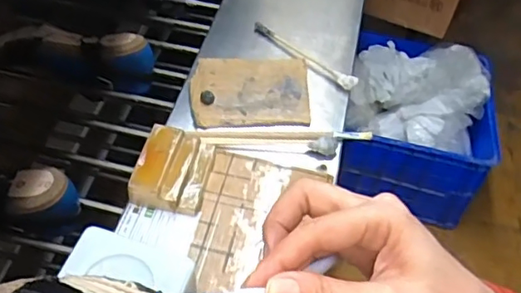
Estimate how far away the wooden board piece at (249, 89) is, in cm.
79.0
